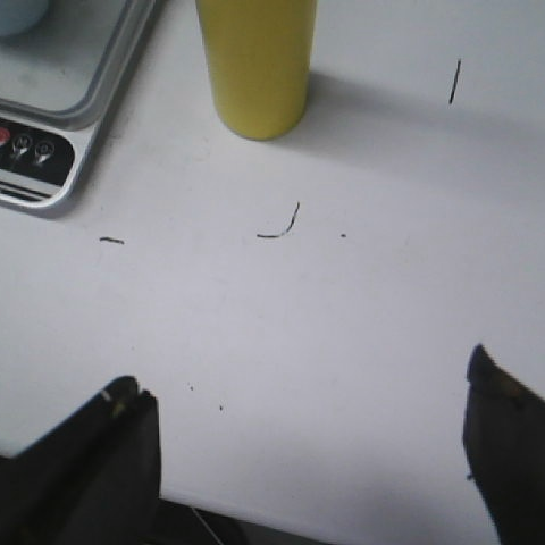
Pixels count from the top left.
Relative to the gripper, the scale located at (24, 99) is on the left.
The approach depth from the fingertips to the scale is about 25.2 centimeters.
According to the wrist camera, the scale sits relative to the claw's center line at 4.2 centimeters up.
